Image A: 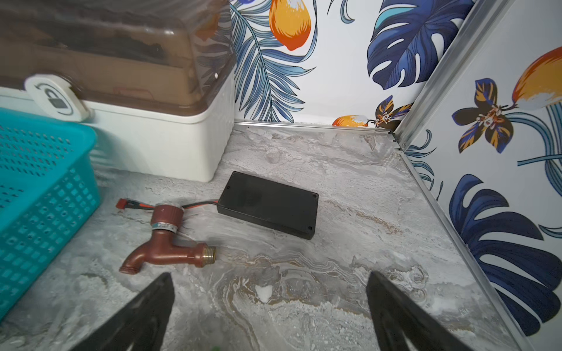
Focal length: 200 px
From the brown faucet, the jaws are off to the right as seen in the photo.
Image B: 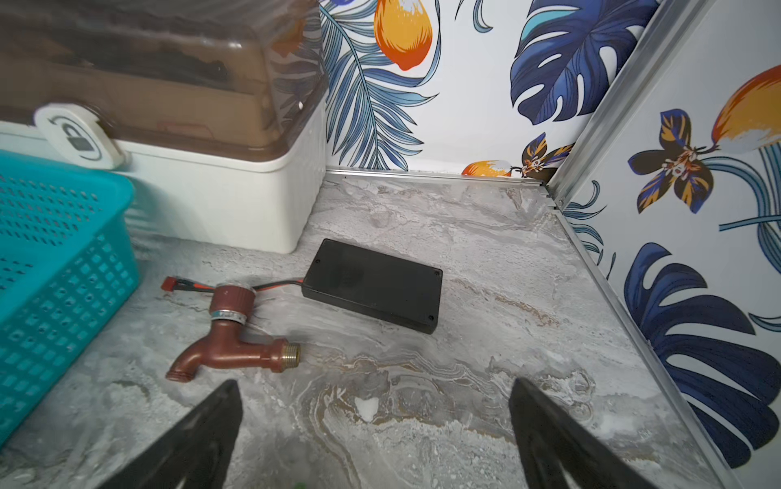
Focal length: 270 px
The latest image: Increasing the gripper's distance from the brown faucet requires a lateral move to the right.
